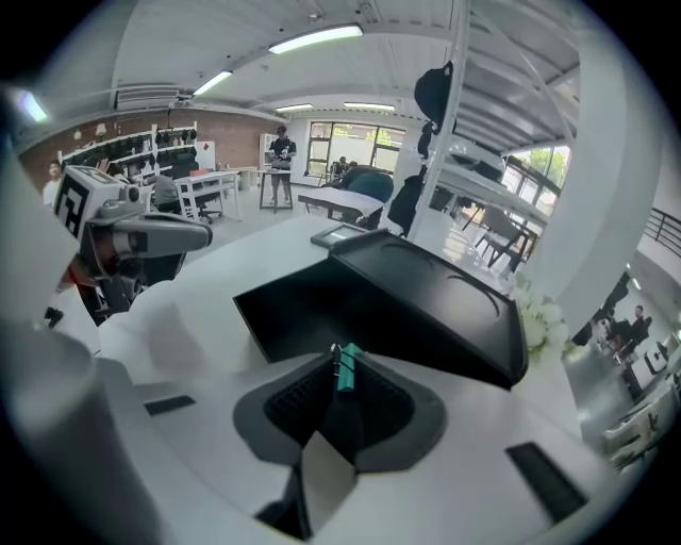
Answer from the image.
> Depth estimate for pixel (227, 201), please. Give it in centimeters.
About 305.3 centimeters.
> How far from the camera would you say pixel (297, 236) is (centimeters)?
About 38.1 centimeters.
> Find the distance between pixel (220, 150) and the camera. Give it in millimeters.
About 3070 millimeters.
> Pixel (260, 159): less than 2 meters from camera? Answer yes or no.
No.
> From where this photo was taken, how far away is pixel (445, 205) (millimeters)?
About 2123 millimeters.
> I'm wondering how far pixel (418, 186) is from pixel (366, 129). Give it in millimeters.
About 5445 millimeters.
